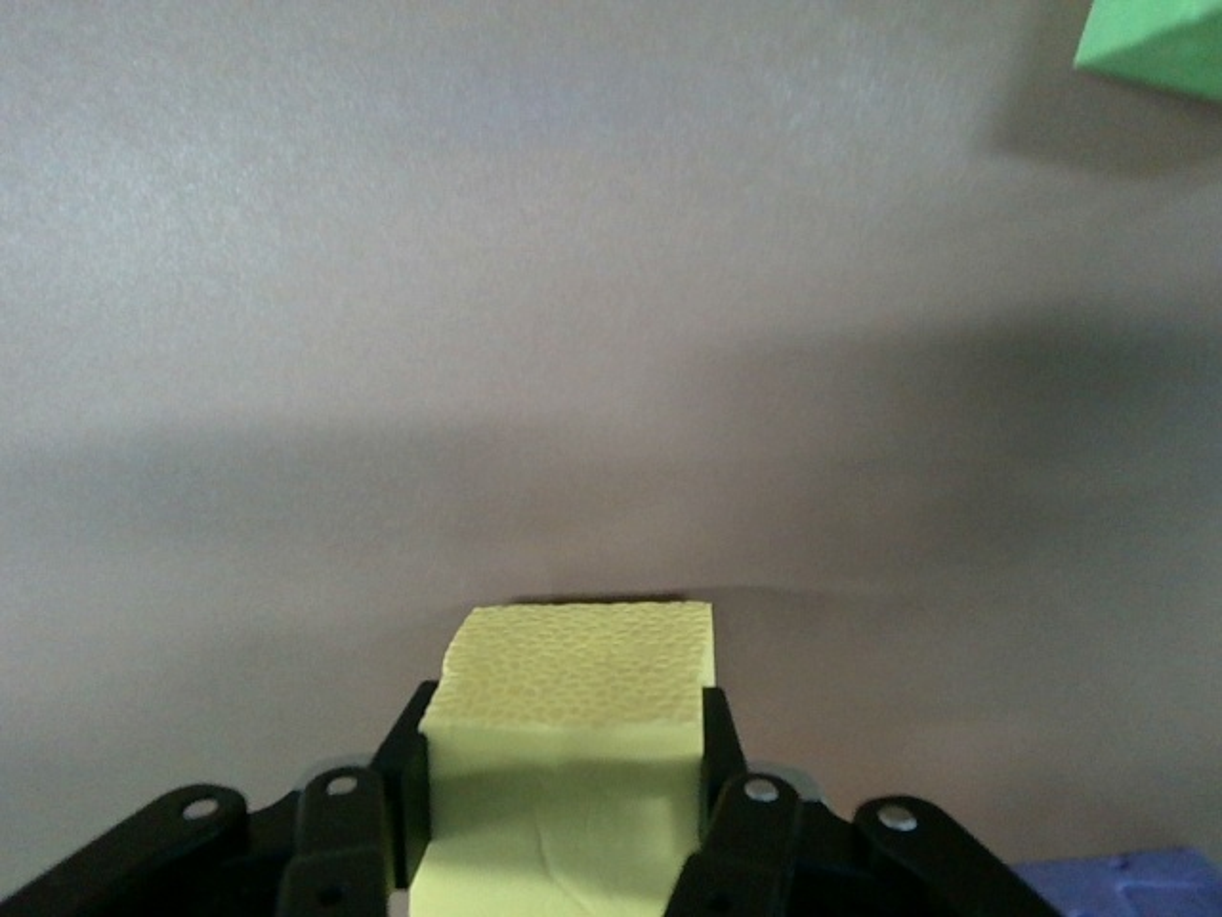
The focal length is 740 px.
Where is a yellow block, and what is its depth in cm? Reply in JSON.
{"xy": [562, 725], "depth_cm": 13.1}
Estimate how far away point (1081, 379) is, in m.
0.178
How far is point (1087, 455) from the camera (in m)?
0.182
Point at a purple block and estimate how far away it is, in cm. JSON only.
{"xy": [1159, 883], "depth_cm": 20.2}
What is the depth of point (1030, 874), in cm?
20.9
